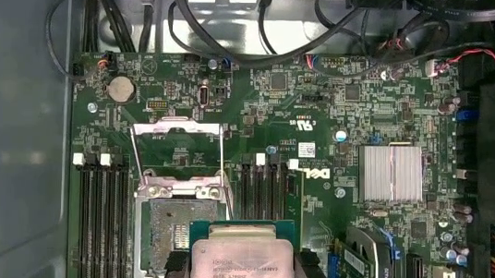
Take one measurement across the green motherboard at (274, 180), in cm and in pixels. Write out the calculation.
Real size ~ 29.9 cm
Opposite edges: (70, 178), (456, 183)
Apparent size = sqrt((456 - 70)**2 + (183 - 178)**2) = 386 px
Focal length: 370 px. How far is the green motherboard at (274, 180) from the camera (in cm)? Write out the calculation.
Depth = focal length * real size / apparent size = 370 * 29.9 / 386 = 28.7 cm
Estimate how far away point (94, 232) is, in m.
0.280
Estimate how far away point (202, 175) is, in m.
0.284
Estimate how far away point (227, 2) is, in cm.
21.0
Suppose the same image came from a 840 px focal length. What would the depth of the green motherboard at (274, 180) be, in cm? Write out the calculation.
Depth = focal length * real size / apparent size = 840 * 29.9 / 386 = 65.1 cm
